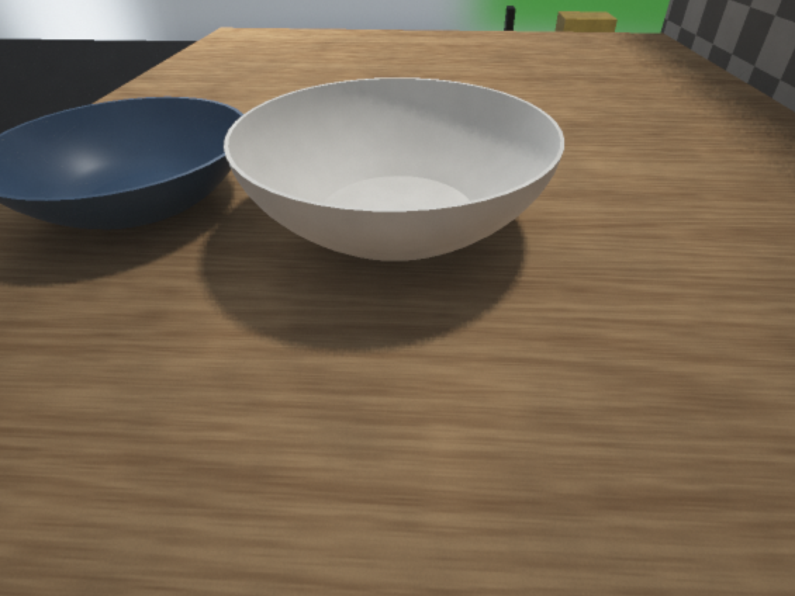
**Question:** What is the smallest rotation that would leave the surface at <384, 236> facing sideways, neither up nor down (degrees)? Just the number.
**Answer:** 24

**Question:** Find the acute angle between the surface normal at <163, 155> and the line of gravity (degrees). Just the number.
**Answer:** 37

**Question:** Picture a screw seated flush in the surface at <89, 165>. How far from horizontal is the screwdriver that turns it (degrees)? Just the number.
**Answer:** 50

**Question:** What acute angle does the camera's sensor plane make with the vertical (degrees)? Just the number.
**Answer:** 41

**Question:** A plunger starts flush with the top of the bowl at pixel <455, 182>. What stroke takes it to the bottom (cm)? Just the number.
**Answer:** 6.3

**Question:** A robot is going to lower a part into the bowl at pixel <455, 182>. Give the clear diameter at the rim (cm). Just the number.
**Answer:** 20.3

